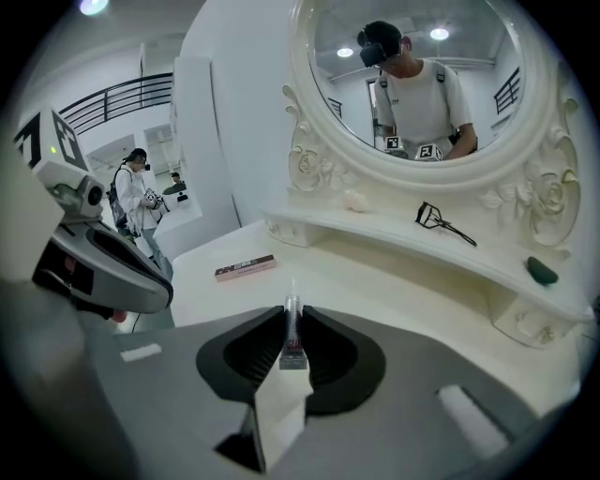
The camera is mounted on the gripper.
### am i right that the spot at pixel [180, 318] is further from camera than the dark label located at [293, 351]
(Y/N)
Y.

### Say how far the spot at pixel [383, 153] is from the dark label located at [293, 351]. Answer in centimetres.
33 centimetres.

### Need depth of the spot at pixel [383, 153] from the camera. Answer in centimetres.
22 centimetres.

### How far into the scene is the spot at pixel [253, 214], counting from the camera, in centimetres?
82 centimetres.

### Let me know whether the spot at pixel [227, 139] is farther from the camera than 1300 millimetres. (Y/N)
N.

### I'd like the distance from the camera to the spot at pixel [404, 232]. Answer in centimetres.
17 centimetres.

